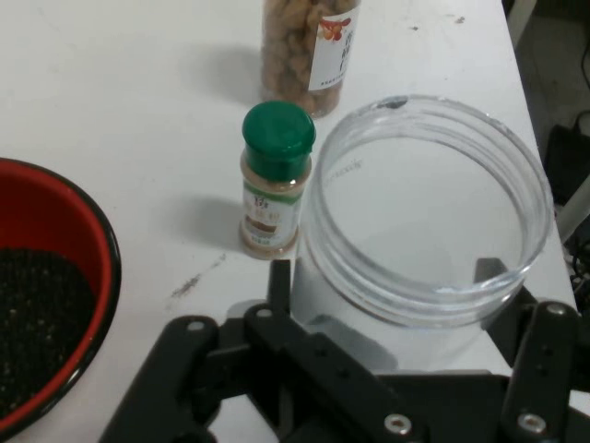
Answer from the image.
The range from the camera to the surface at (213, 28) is 46.4 cm.
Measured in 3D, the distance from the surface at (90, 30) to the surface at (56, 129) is 10.7 cm.
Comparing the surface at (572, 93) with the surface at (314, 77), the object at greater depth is the surface at (572, 93).
